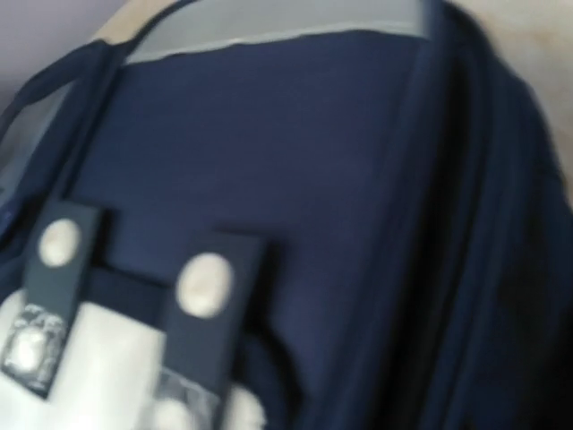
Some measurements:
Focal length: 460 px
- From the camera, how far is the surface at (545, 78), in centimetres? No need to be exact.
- around 22 cm
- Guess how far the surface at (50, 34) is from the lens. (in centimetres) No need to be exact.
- around 57 cm
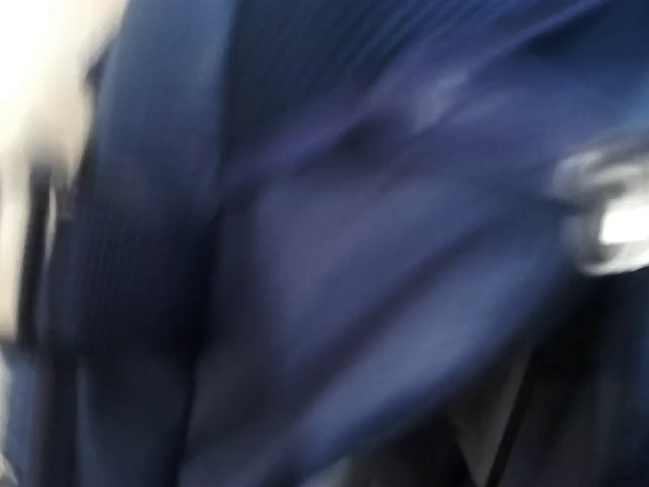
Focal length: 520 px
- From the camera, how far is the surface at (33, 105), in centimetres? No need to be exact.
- around 14 cm
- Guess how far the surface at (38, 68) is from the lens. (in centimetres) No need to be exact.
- around 14 cm
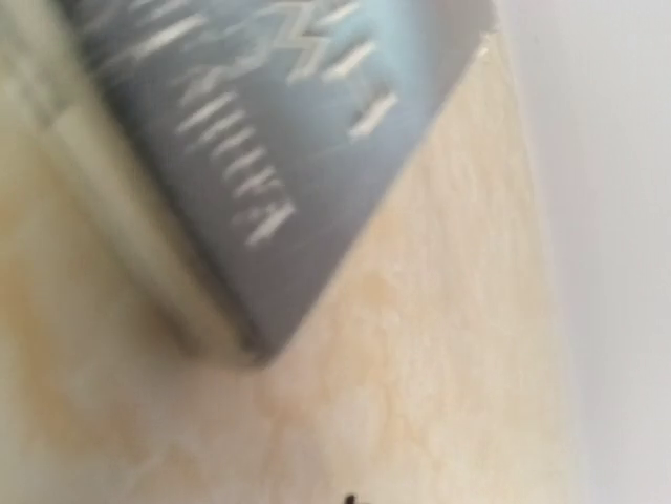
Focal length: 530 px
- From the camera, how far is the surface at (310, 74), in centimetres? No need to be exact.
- around 12 cm
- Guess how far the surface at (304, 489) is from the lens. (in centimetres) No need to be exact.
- around 14 cm
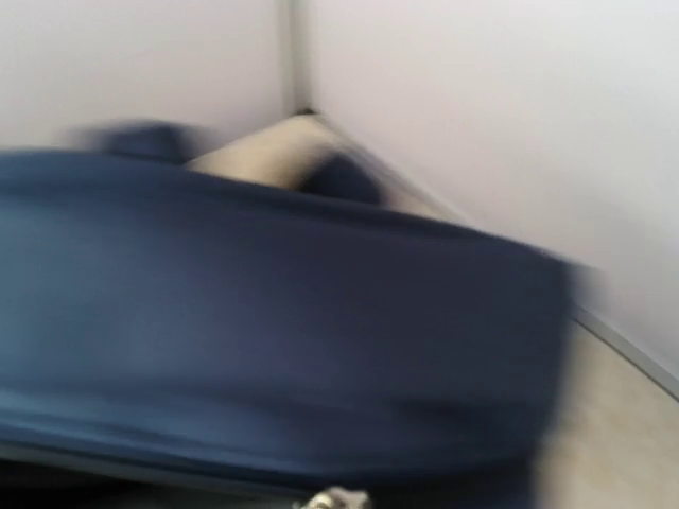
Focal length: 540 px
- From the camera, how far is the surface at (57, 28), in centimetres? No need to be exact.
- around 63 cm
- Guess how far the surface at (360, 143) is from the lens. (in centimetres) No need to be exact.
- around 87 cm
